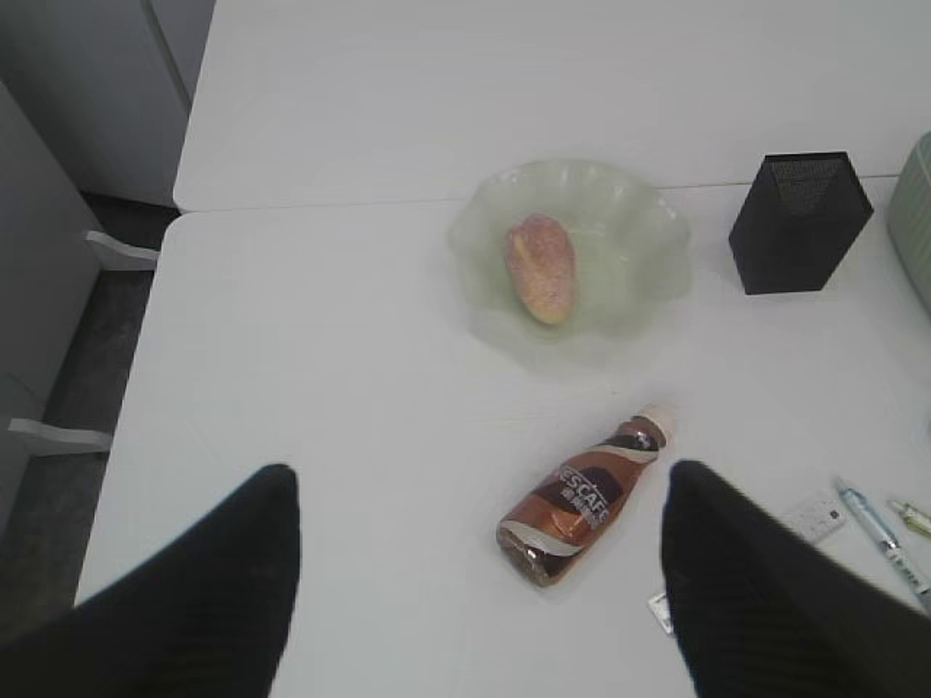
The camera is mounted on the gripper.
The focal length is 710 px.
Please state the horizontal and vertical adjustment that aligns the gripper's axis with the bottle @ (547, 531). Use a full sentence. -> The sideways and vertical offset from the gripper's axis to the bottle @ (547, 531) is 5 centimeters right and 24 centimeters down.
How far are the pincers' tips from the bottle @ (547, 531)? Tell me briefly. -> Straight-line range from the fingertips to the bottle @ (547, 531): 40 centimeters.
